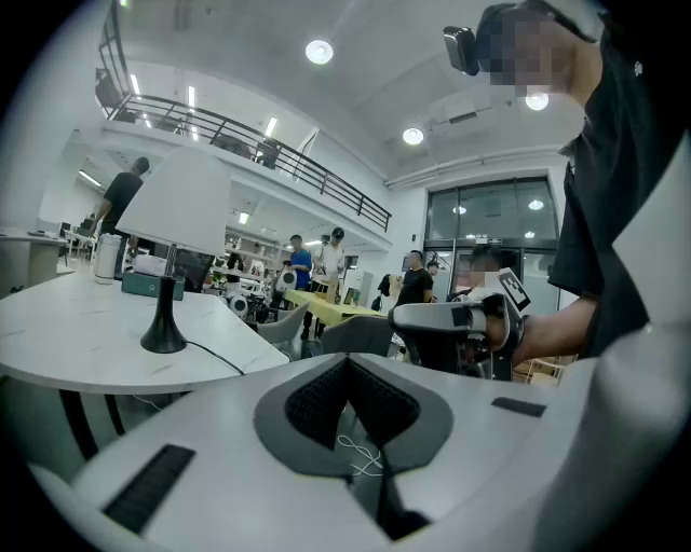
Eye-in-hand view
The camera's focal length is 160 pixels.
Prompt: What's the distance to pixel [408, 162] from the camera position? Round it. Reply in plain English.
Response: From where the picture was taken, pixel [408, 162] is about 4.4 m away.

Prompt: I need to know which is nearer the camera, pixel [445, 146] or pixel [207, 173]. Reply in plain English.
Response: Of pixel [207, 173] and pixel [445, 146], the one nearer the lens is pixel [207, 173].

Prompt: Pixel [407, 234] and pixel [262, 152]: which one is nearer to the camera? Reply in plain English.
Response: From the camera's viewpoint, the closer of pixel [407, 234] and pixel [262, 152] is pixel [262, 152].

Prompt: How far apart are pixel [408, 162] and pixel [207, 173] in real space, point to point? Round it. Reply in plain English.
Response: Pixel [408, 162] and pixel [207, 173] sit about 5.9 m from each other.

